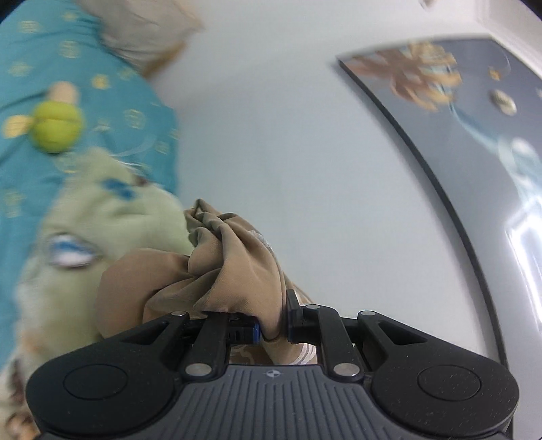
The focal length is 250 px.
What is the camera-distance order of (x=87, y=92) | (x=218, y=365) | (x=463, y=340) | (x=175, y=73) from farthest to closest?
(x=175, y=73), (x=87, y=92), (x=463, y=340), (x=218, y=365)

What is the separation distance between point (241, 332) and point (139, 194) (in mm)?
331

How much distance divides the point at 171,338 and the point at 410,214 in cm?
60.6

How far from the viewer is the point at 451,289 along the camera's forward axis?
449 millimetres

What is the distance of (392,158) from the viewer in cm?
61.9

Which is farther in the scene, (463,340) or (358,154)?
(358,154)

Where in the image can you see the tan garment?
[234, 261]

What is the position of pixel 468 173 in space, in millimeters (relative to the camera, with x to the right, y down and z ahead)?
(508, -160, 498)

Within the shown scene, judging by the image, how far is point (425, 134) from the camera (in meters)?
0.58

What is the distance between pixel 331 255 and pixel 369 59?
32.93 inches

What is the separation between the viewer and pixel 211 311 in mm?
99

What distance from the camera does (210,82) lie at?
3.711ft

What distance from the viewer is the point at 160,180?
0.79 m

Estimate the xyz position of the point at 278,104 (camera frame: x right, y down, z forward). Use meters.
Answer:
(0.020, -0.493, 0.869)

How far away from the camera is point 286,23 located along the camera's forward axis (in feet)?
2.99

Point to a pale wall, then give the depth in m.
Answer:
(288, 135), 0.785 m

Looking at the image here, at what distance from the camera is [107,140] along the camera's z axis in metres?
0.56

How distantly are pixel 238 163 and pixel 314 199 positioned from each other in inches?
12.21

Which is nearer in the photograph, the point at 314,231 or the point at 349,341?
the point at 349,341
